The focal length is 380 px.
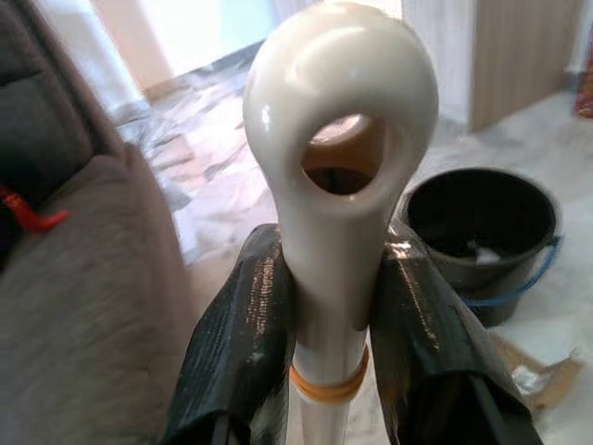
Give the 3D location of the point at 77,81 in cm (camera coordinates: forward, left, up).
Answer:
(83.7, 50.2, 31.4)

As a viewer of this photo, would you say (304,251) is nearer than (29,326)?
Yes

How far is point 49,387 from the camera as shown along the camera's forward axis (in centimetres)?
36.7

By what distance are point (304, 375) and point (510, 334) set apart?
0.90 meters

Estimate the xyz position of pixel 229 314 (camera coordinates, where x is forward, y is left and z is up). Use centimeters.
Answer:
(6.2, 1.2, -1.6)

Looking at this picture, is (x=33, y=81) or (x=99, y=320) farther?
(x=33, y=81)

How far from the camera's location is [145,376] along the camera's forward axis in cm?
39.1

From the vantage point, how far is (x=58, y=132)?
0.77 m

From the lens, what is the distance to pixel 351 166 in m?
0.07

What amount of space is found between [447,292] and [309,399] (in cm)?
6.3

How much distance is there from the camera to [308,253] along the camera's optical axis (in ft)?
0.23

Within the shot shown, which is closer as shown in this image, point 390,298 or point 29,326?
point 390,298

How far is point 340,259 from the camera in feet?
0.22

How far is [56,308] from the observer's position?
17.56 inches

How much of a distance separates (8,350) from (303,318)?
482 millimetres

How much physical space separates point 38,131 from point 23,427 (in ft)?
2.03

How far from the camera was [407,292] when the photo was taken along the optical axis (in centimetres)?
6.8

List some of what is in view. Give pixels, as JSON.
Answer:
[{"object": "cream broom handle", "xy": [337, 185]}]
